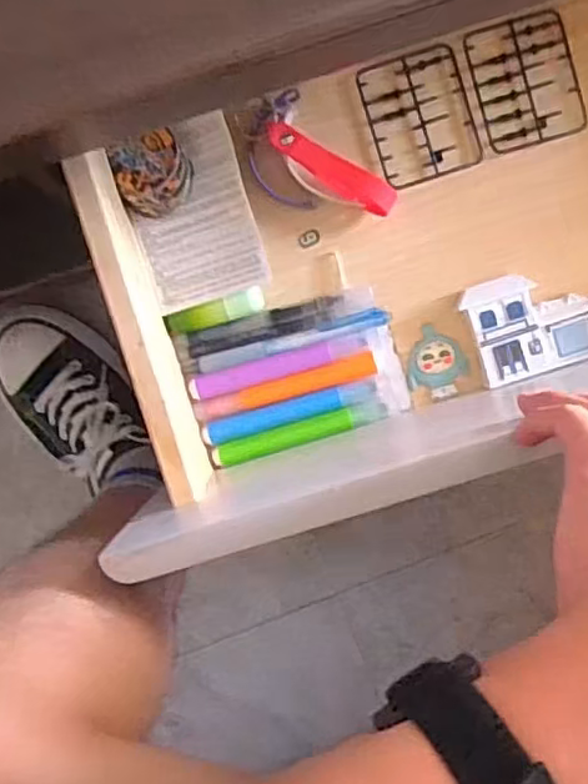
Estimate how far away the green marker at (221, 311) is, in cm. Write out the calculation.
Edge pixels: (167, 328), (264, 296)
Physical size across the line of sight ≈ 6.9 cm
Apparent size = √((264 - 167)² + (328 - 296)²) = 102 px
Focal length ≈ 740 px
Depth = focal length · physical size / apparent size = 740 · 6.9 / 102 = 50.1 cm
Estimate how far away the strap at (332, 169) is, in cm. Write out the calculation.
Edge pixels: (267, 135), (392, 207)
Physical size across the line of sight ≈ 9.6 cm
Apparent size = √((392 - 267)² + (207 - 135)²) = 144 px
Depth = focal length · physical size / apparent size = 740 · 9.6 / 144 = 49.3 cm
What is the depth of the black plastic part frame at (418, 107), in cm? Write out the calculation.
Edge pixels: (401, 55), (438, 177)
Physical size across the line of sight ≈ 8.7 cm
Apparent size = √((438 - 401)² + (177 - 55)²) = 127 px
Depth = focal length · physical size / apparent size = 740 · 8.7 / 127 = 50.7 cm
